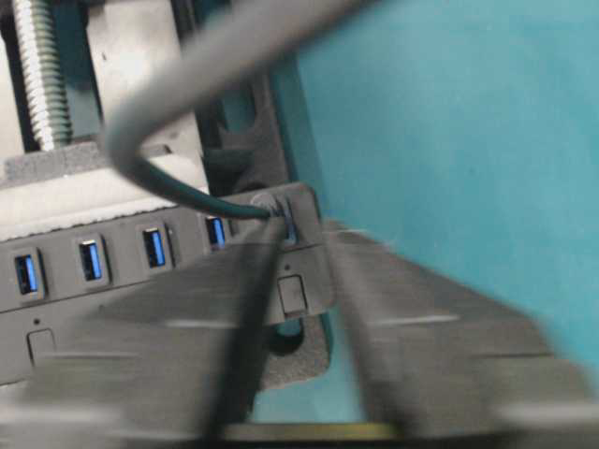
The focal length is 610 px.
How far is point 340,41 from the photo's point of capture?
0.264 metres

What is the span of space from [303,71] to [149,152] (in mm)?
88

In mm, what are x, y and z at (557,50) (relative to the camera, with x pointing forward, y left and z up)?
(268, -115, 80)

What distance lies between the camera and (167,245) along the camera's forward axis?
0.650ft

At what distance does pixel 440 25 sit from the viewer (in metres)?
0.267

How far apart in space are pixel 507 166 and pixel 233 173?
0.118 meters

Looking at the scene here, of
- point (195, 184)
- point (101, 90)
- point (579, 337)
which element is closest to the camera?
point (195, 184)

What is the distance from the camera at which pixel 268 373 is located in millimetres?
242

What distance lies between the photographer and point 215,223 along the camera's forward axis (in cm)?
20.2

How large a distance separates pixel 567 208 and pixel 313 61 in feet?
0.417

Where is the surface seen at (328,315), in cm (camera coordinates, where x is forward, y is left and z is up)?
(25.3, -1.4, -3.5)

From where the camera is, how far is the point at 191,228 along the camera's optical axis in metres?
0.200

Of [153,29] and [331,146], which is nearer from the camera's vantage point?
[153,29]

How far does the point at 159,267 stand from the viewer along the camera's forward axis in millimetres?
198

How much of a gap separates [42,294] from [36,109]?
2.64 inches

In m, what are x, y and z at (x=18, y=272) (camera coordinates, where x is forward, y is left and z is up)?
(0.195, 0.089, -0.013)

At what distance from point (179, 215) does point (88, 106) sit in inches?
3.44

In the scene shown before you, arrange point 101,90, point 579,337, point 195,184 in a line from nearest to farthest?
point 195,184 < point 101,90 < point 579,337

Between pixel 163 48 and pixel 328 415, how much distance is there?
0.161 meters

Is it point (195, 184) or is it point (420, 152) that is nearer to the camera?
point (195, 184)

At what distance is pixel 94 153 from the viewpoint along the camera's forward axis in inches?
8.15

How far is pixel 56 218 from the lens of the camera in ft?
0.654
